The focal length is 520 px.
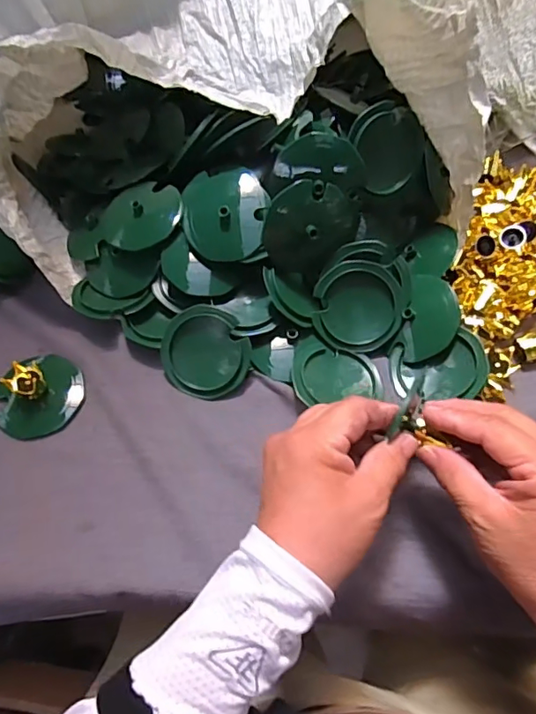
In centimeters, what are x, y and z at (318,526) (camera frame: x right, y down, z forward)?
(2.6, 8.8, 26.7)

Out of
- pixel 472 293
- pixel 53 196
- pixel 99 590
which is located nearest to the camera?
pixel 99 590

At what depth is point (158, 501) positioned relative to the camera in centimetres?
38.9

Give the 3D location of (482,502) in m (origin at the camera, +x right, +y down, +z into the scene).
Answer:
(0.120, 0.082, 0.289)

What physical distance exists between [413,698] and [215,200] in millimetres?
461

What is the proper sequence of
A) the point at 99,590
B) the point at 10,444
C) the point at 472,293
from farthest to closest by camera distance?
the point at 472,293, the point at 10,444, the point at 99,590

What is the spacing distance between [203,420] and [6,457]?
0.162 m

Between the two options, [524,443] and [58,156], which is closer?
[524,443]

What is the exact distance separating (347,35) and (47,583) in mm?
632

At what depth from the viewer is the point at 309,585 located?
25.9cm

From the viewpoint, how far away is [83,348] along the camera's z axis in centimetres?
46.9

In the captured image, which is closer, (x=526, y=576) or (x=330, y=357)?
(x=526, y=576)

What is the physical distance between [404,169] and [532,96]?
0.789ft

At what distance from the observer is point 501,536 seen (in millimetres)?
281

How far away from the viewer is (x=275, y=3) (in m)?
0.508

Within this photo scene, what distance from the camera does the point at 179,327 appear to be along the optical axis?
0.438 metres

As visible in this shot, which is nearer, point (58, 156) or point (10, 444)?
point (10, 444)

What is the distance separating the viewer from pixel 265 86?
50.1 centimetres

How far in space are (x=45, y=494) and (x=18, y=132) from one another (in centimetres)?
35.8

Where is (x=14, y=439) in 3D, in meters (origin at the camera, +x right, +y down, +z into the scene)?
(-0.210, 0.068, 0.428)

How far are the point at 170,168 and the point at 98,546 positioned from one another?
13.30 inches

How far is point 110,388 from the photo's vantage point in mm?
445

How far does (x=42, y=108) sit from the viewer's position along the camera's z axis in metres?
0.509
